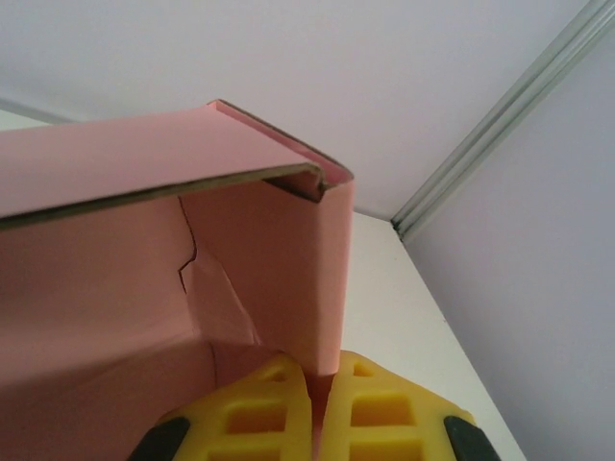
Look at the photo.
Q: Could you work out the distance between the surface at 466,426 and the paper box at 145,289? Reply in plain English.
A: Best guess: 3.9 in.
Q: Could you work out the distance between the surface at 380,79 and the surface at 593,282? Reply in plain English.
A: Best guess: 14.2 in.
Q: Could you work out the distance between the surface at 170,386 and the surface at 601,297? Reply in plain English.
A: Best guess: 19.2 in.
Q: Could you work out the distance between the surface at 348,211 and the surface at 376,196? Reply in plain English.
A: Best guess: 24.1 in.
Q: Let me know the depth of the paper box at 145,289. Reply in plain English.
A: Estimated at 4.7 in.
